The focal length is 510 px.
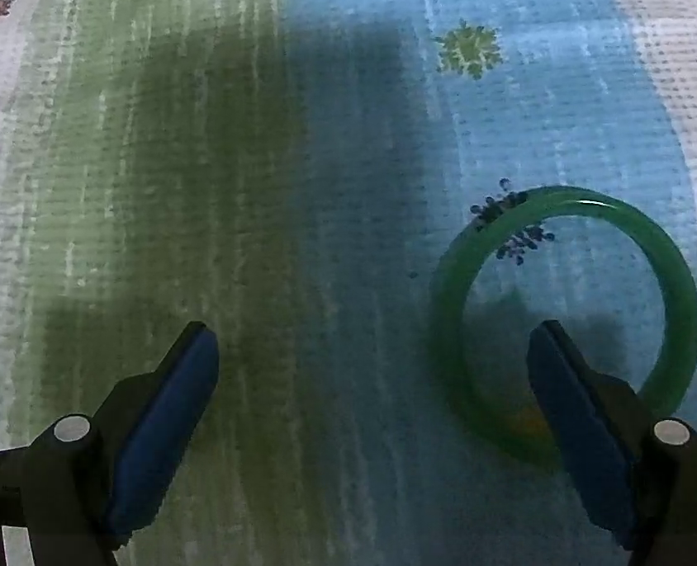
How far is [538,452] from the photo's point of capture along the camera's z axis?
119 mm

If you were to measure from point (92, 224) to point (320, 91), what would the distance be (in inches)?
3.05

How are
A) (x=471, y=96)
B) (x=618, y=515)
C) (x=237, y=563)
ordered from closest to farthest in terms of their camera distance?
(x=618, y=515) → (x=237, y=563) → (x=471, y=96)

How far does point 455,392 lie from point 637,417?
0.051 meters

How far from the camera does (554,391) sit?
100 millimetres

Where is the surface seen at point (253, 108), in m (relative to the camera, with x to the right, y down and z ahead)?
(-0.028, -0.050, 0.141)

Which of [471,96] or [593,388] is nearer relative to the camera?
[593,388]

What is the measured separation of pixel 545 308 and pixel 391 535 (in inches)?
2.75

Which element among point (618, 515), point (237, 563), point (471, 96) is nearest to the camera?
point (618, 515)

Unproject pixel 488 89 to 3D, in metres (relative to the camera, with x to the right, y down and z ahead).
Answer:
(0.041, -0.056, 0.137)

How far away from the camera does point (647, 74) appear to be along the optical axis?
13.3 centimetres

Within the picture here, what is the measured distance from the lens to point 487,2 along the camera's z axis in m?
0.143

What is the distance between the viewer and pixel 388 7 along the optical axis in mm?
145

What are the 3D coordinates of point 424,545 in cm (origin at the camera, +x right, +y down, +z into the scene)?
(1.8, 6.7, 11.5)

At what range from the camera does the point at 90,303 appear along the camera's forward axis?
129 mm

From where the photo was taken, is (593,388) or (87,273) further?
(87,273)

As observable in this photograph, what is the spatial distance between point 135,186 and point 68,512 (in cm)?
10.0

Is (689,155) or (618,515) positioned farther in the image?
(689,155)

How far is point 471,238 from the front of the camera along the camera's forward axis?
13.0 cm

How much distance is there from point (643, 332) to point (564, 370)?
0.145 ft

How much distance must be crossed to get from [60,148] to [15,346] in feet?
0.208

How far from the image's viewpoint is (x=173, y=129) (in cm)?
14.0

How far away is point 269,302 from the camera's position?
0.129 m
